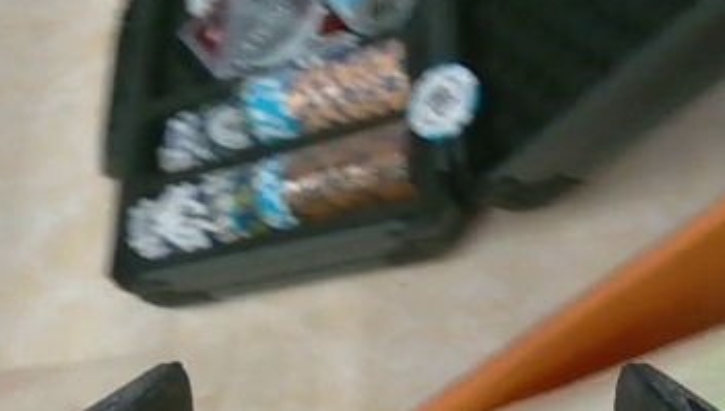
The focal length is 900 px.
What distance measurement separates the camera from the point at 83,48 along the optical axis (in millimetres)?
693

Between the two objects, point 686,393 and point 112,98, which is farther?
point 112,98

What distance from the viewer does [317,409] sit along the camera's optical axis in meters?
0.477

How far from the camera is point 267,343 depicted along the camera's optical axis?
50.8 cm

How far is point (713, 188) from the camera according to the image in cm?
42.6

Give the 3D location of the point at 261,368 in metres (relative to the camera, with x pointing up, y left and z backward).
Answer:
(-0.092, 0.056, -0.503)

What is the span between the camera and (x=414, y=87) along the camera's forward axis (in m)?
0.466

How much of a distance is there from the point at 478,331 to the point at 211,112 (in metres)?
0.200

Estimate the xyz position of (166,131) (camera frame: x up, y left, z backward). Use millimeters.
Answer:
(44, 116, -551)

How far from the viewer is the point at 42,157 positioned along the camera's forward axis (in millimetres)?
664

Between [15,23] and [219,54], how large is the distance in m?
0.291

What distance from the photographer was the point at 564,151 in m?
0.374

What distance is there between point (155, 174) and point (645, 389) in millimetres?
440

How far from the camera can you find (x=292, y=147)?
1.575 feet

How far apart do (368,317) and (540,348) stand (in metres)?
0.231

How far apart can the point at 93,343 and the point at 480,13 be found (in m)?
0.311

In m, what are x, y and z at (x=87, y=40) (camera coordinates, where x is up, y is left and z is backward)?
(0.123, 0.204, -0.695)

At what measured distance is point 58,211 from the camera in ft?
2.072

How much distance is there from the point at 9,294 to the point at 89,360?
0.096m
